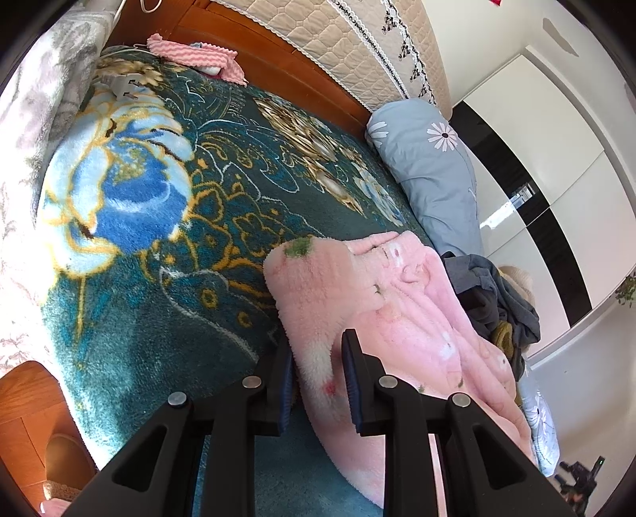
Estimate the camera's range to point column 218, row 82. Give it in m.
Approximately 0.292 m
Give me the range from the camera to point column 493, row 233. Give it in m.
Approximately 1.492 m
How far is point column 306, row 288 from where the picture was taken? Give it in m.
Approximately 0.122 m
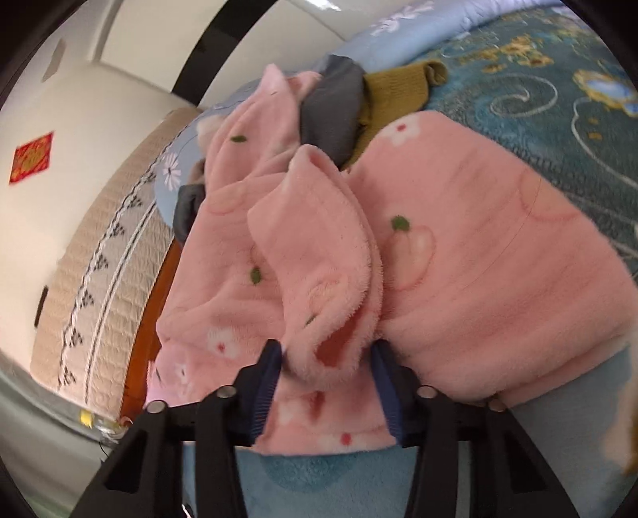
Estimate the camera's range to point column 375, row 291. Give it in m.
Approximately 0.111 m
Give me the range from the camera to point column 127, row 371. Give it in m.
Approximately 0.656 m
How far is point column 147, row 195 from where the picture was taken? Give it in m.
Approximately 0.869 m
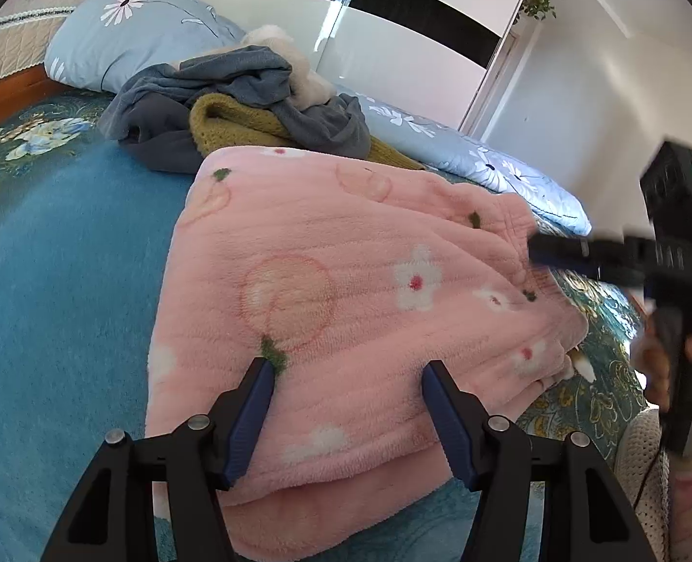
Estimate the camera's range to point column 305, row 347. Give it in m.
Approximately 0.112 m
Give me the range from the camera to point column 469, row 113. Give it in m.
Approximately 1.711 m
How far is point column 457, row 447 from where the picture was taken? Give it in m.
Approximately 0.070 m
